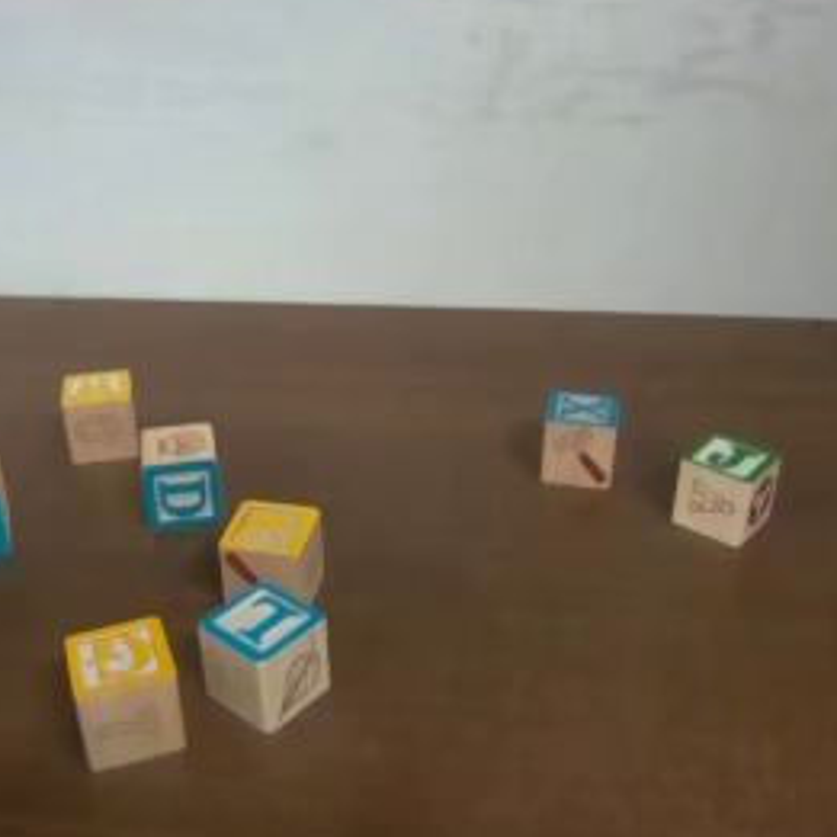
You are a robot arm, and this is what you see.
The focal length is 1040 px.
Tell me how far into the scene the wooden block located at (267, 630) sits, measured from the camera.

It's 0.334 meters away.

Planning a pinch grasp on the wooden block located at (267, 630): how wide is it?

Just about 0.046 meters.

